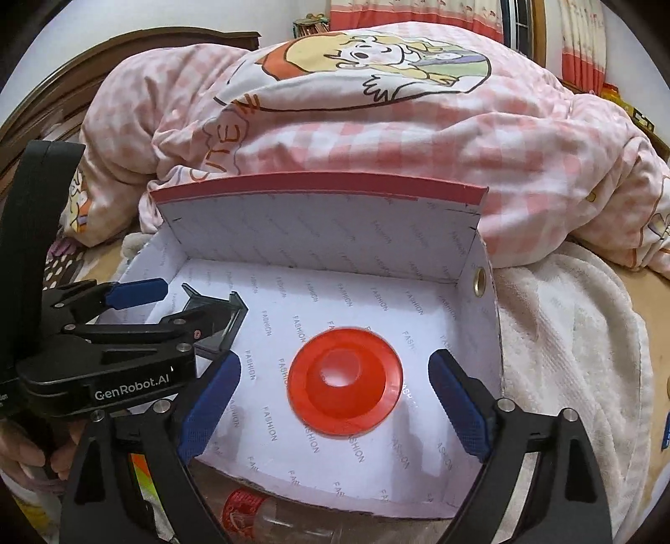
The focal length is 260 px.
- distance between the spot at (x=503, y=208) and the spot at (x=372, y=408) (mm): 158
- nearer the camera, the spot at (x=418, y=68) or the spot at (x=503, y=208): spot at (x=503, y=208)
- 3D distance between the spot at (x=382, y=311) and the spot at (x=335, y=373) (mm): 67
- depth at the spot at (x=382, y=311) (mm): 186
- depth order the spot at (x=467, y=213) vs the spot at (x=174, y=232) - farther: spot at (x=174, y=232)
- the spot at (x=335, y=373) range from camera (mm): 137
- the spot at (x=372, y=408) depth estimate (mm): 134
